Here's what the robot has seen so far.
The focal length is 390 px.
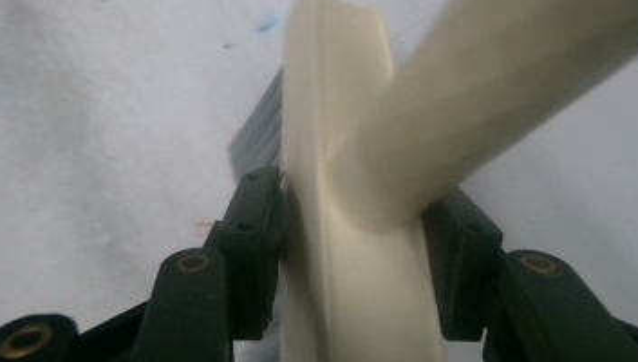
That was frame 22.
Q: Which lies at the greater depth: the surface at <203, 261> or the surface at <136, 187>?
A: the surface at <136, 187>
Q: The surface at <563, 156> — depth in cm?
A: 17 cm
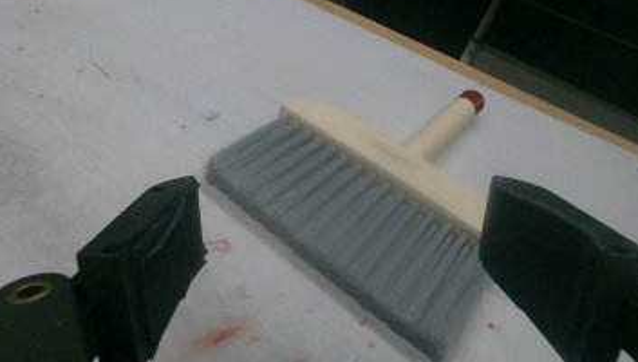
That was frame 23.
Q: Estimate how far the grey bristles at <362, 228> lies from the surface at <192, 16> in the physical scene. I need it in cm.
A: 28 cm
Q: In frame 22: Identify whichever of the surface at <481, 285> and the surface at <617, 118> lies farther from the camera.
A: the surface at <617, 118>
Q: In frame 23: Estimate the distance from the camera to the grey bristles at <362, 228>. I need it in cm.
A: 20 cm
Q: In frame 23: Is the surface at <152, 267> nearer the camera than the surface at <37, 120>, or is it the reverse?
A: the surface at <152, 267>
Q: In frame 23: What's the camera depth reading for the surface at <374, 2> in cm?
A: 177 cm
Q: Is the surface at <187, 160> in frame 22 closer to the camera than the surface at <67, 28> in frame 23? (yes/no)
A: yes
